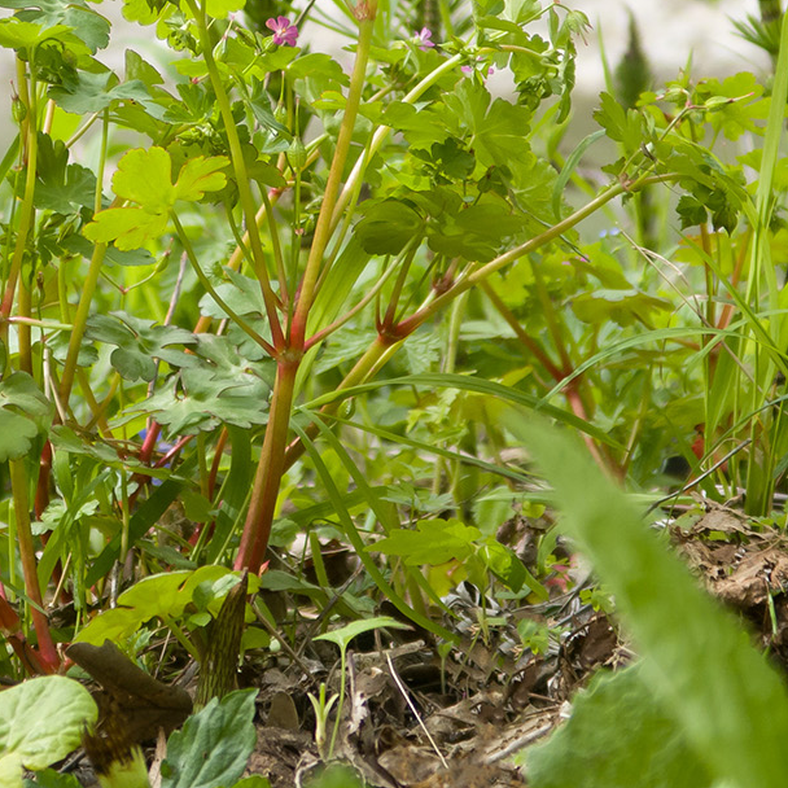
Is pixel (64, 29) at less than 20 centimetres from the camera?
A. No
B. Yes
A
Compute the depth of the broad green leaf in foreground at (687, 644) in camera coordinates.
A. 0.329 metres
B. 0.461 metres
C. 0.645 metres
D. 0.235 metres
D
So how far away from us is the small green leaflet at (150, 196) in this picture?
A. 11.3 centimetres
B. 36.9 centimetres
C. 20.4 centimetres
B
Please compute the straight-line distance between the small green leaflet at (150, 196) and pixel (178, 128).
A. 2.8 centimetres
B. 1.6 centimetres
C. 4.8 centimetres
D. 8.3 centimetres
A
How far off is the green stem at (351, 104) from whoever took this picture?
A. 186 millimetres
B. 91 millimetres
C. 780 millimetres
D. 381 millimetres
D
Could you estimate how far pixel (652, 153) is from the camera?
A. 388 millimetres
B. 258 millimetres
A
